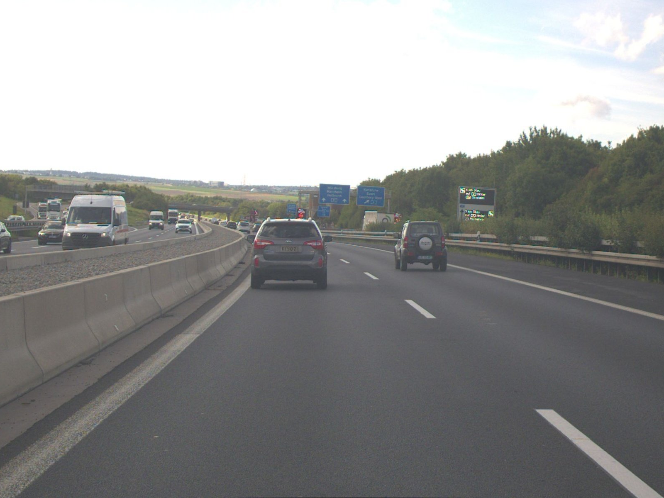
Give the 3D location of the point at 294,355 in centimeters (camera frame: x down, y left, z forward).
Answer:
(125, 45, 1677)

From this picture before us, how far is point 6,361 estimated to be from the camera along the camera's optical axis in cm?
1237

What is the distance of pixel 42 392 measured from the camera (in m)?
13.1

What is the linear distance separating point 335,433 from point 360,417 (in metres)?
1.11

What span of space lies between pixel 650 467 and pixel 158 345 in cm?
969

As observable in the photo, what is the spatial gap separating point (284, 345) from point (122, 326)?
2.18 metres

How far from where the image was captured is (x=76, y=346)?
15.4 m

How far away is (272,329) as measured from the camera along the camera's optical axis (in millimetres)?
20729

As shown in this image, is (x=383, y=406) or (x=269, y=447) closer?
(x=269, y=447)

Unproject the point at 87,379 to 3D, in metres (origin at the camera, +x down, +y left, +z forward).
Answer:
(1.31, 2.47, 14.35)

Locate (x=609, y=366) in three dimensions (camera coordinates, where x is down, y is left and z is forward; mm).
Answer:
(1246, -2963, 15182)

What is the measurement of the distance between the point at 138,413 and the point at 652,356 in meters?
7.65

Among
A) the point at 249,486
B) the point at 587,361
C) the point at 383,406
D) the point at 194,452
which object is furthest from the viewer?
the point at 587,361

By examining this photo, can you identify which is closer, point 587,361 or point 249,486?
point 249,486

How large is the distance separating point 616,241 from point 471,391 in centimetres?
3675

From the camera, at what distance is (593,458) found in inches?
370

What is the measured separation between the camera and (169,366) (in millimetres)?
15316

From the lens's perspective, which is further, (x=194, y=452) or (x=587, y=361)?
(x=587, y=361)

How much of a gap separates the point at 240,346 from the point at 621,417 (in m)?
7.62

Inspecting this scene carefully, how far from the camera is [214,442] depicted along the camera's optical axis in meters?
10.1

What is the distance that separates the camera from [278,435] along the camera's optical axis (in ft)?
34.1

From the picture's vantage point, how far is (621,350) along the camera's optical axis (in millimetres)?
17667

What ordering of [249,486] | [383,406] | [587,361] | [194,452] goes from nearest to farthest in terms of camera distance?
[249,486]
[194,452]
[383,406]
[587,361]
